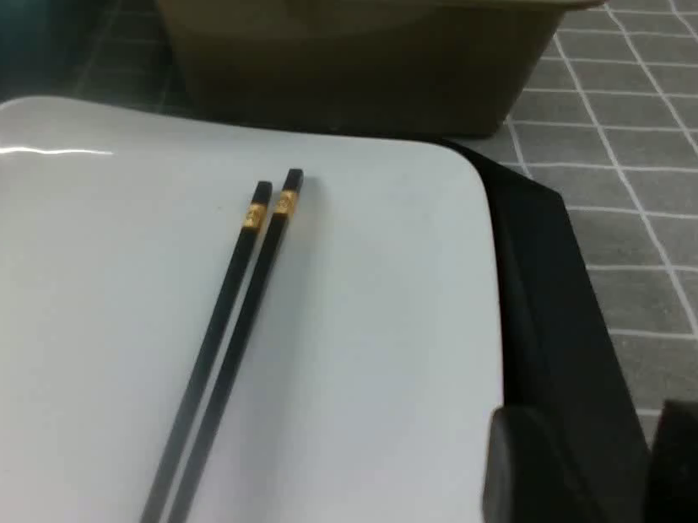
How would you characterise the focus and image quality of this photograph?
Somewhat soft and slightly blurry
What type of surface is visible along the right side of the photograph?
Grey tiles with pale grout lines
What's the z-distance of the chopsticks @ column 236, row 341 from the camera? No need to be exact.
11 inches
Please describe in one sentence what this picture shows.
Two slender black sticks with gold bands, resembling chopsticks, lie side by side on a smooth white surface with a rounded corner, with dark gripper parts visible at the lower right.
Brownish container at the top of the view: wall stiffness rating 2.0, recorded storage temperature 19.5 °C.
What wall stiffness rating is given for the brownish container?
2.0
